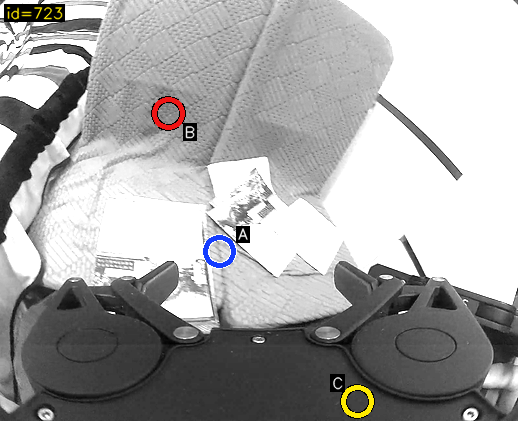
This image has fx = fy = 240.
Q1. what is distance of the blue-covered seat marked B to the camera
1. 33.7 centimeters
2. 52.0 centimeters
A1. 2. 52.0 centimeters

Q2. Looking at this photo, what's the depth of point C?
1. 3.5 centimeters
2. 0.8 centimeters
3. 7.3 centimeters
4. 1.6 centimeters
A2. 1. 3.5 centimeters

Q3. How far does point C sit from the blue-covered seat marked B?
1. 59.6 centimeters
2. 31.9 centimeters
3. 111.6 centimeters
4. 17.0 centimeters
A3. 1. 59.6 centimeters

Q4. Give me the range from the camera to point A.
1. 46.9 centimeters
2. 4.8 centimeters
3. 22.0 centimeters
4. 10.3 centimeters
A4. 1. 46.9 centimeters

